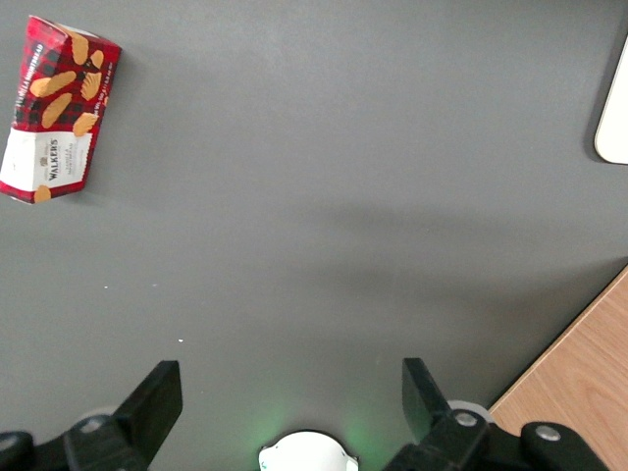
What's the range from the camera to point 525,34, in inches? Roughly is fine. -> 19 in.
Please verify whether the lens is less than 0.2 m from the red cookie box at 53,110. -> Nope.
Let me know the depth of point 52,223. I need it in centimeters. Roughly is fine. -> 58 cm.
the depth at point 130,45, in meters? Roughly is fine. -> 0.49 m.
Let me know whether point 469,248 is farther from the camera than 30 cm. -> Yep.
